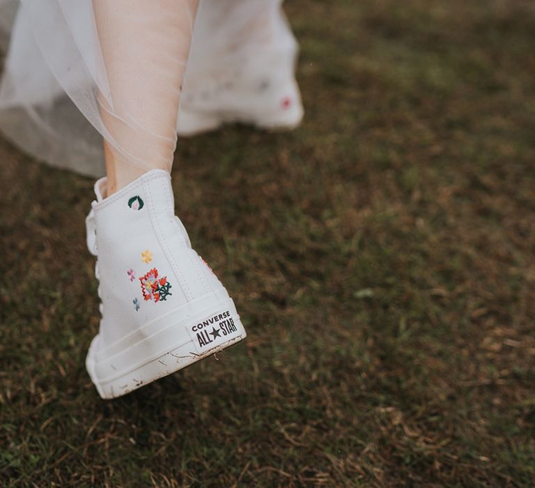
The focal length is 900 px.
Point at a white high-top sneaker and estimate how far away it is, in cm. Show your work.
Location: (150, 291)
Edge pixels: (136, 180), (161, 376)
Apparent span = √((161 − 136)² + (376 − 180)²) = 198 px
Actual span ≈ 14.9 cm
Depth = focal length × actual span ÷ apparent span = 900 × 14.9 ÷ 198 = 67.7 cm
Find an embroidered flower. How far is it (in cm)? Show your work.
Location: (154, 286)
Edge pixels: (146, 274), (164, 300)
Apparent span = √((164 − 146)² + (300 − 274)²) = 32 px
Actual span ≈ 2.4 cm
Depth = focal length × actual span ÷ apparent span = 900 × 2.4 ÷ 32 = 67.5 cm
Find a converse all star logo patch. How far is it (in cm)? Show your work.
Location: (213, 331)
Edge pixels: (193, 341), (234, 321)
Apparent span = √((234 − 193)² + (341 − 321)²) = 46 px
Actual span ≈ 3.3 cm
Depth = focal length × actual span ÷ apparent span = 900 × 3.3 ÷ 46 = 64.6 cm
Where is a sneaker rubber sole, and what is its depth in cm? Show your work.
Location: (165, 344)
Edge pixels: (91, 379), (236, 312)
Apparent span = √((236 − 91)² + (379 − 312)²) = 160 px
Actual span ≈ 11.8 cm
Depth = focal length × actual span ÷ apparent span = 900 × 11.8 ÷ 160 = 66.4 cm
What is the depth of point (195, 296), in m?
0.67
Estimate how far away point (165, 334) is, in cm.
66.4
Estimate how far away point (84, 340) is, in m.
0.80
